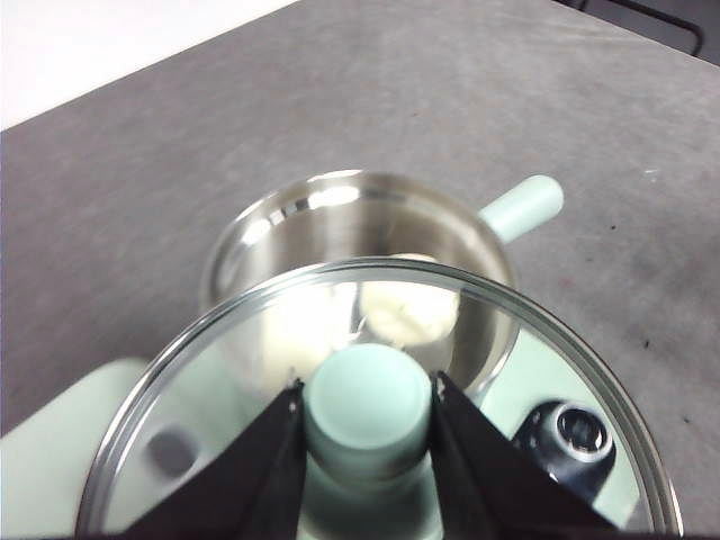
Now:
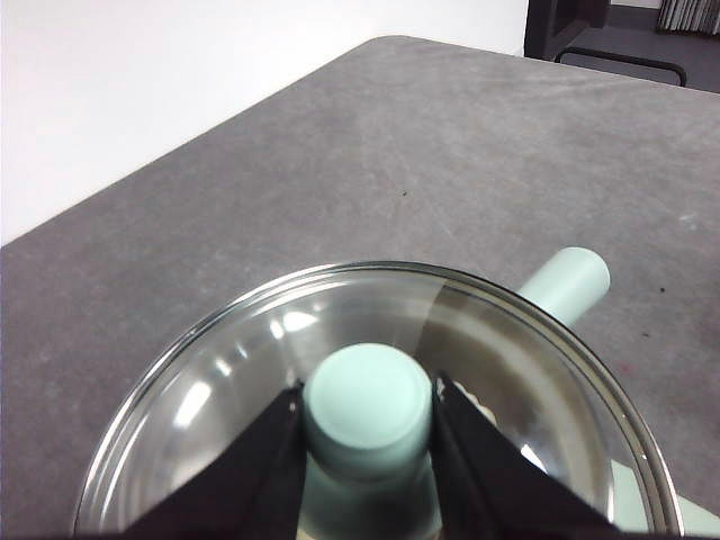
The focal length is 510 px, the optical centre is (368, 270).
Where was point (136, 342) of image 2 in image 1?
[173, 208]
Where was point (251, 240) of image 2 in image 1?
[274, 136]
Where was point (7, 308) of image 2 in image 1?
[59, 164]
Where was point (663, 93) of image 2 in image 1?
[663, 56]
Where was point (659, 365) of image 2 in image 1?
[594, 283]
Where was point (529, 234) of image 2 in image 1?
[515, 166]
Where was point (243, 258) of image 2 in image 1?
[266, 151]
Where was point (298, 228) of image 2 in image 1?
[317, 132]
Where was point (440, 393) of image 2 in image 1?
on the gripper
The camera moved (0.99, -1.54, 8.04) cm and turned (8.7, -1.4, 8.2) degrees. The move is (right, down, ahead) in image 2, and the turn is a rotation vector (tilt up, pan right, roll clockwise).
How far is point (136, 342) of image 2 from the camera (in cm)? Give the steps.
In image 1: (173, 208)
Lens distortion: small
With the camera's turn undone = (173, 208) rotated by (-8.7, 1.4, -8.2) degrees = (186, 313)
Parallax in x = 186 - 136 = 50 px
Pixels from centre = 186 - 368 = -182 px
Depth = (focal length * move right - pixels from centre * move ahead) / parallax = (510 * 0.99 - (-182) * 8.04) / 50 = (504.9 - (-1463.28)) / 50 = 1968.18 / 50 = 39.4 cm
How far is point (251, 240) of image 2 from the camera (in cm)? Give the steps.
In image 1: (274, 136)
Lens distortion: small
With the camera's turn undone = (274, 136) rotated by (-8.7, 1.4, -8.2) degrees = (277, 230)
Parallax in x = 277 - 251 = 26 px
Pixels from centre = 277 - 368 = -91 px
Depth = (focal length * move right - pixels from centre * move ahead) / parallax = (510 * 0.99 - (-91) * 8.04) / 26 = (504.9 - (-731.64)) / 26 = 1236.54 / 26 = 47.6 cm
